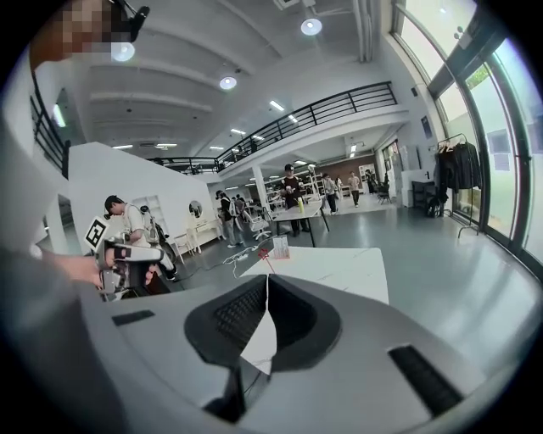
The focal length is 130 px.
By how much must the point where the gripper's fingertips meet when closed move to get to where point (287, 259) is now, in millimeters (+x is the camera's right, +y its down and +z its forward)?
(108, 225, 652)

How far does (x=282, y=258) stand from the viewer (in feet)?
2.563

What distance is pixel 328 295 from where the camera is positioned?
0.219 feet

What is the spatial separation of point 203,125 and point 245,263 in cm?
628.7

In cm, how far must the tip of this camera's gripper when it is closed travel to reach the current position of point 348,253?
71.1

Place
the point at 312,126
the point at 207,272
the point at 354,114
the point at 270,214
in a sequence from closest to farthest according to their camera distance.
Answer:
the point at 207,272 < the point at 354,114 < the point at 312,126 < the point at 270,214

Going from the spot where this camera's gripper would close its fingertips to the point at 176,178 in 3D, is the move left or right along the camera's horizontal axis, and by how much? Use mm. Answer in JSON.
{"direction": "left", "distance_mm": 2702}

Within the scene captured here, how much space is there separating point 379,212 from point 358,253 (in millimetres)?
3468

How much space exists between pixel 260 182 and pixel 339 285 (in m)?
4.631

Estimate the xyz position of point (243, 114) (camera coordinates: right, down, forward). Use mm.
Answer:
(-1173, -4422, 4753)

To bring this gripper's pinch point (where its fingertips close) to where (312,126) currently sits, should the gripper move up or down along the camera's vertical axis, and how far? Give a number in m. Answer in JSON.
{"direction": "up", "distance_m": 2.606}

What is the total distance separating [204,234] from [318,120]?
16.085ft

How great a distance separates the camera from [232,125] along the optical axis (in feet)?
16.872

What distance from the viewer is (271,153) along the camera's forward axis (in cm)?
421.9

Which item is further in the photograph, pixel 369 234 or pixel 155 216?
pixel 155 216

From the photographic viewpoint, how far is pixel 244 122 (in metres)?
5.158

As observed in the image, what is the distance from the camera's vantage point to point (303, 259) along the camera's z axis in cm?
71.4

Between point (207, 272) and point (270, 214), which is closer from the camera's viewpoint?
point (207, 272)

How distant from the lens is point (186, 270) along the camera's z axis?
2.437 metres

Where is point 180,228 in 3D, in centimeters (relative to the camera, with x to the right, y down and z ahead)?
(-244.9, 38.0, 306.5)

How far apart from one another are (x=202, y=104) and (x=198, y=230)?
501.8 cm

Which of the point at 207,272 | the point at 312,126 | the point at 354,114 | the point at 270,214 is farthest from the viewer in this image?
the point at 270,214

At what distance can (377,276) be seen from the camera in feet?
1.327

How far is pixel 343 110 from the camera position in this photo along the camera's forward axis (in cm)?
277.3

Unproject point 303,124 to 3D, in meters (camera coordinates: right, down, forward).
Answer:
(1.044, -2.893, 3.558)

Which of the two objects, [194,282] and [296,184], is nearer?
[194,282]

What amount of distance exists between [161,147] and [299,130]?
6366 mm
